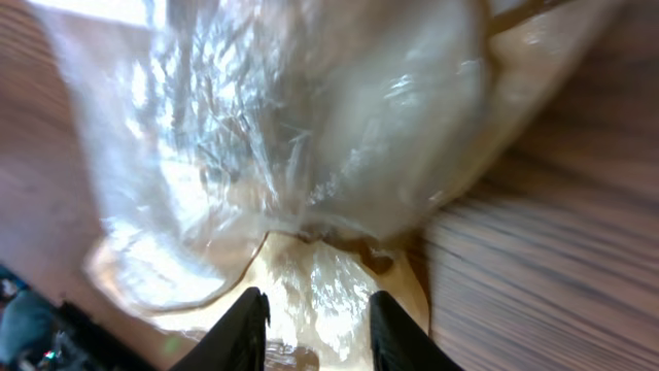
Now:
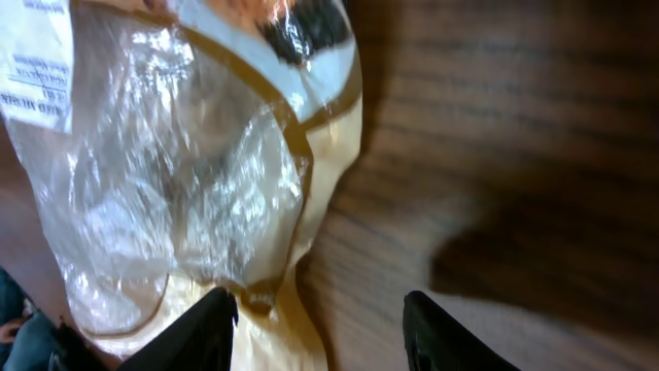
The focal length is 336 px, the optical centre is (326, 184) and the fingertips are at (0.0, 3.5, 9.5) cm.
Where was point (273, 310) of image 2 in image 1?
[395, 266]
